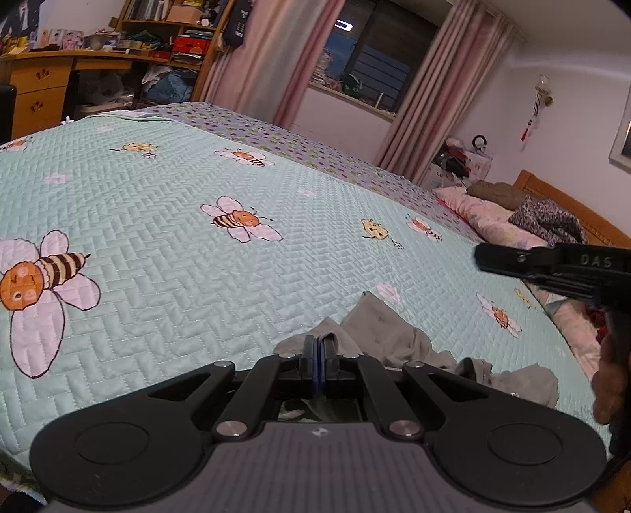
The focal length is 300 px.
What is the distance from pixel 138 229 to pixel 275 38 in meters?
2.309

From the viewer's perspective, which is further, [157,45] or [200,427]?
[157,45]

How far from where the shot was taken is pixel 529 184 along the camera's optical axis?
158.7cm

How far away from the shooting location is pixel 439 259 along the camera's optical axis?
70.2 centimetres

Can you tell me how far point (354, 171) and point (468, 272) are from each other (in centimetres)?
73.8

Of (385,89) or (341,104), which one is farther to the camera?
(385,89)

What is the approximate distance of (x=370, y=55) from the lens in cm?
253.4

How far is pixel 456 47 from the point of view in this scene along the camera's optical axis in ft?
6.010

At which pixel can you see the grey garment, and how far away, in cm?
[398,343], 30.6 cm

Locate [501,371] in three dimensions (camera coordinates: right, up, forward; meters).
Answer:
(0.290, -0.158, 0.389)

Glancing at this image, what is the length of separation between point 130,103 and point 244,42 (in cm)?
100.4

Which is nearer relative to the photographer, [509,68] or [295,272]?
[295,272]

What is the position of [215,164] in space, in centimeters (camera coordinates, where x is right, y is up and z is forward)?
(-23.8, 24.8, 61.6)

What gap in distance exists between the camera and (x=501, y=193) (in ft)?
4.516

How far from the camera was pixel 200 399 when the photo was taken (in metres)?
0.067

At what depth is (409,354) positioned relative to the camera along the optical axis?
11.61 inches

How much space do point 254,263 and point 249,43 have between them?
7.679 feet

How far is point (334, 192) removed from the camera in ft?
2.631
